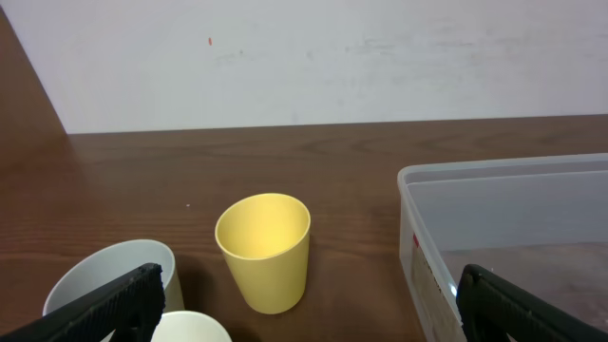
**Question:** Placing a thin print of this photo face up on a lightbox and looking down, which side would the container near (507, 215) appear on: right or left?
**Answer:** right

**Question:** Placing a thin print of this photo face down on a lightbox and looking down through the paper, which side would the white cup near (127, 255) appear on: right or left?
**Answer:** right

